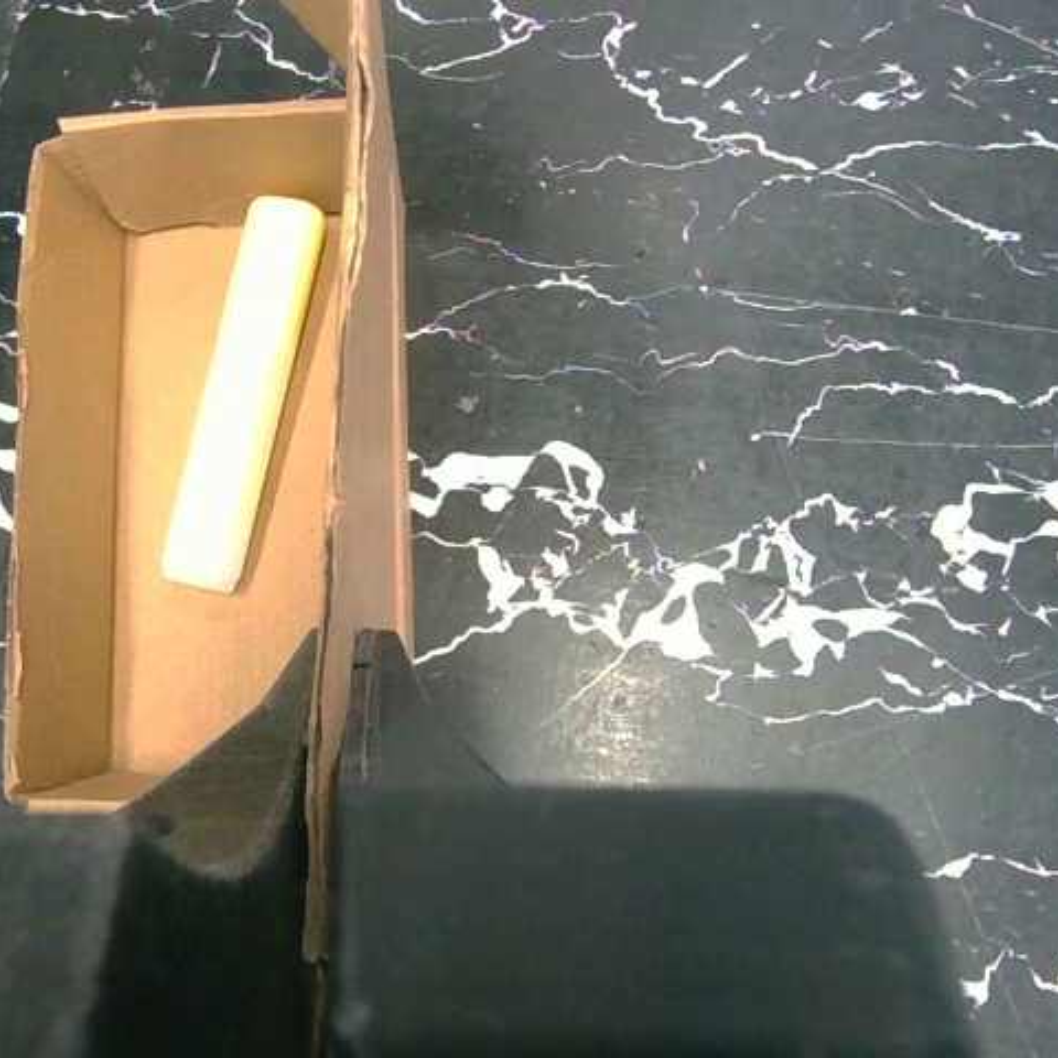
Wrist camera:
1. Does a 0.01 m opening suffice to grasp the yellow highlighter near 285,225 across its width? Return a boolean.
False
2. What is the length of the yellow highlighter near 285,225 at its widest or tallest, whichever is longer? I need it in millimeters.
My estimate is 116 mm.
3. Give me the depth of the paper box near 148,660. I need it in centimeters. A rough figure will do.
28 cm from the camera.
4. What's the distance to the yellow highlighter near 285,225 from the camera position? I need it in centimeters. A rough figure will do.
28 cm, roughly.
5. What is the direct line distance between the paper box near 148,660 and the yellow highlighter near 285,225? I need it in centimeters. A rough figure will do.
They're about 13 cm apart.
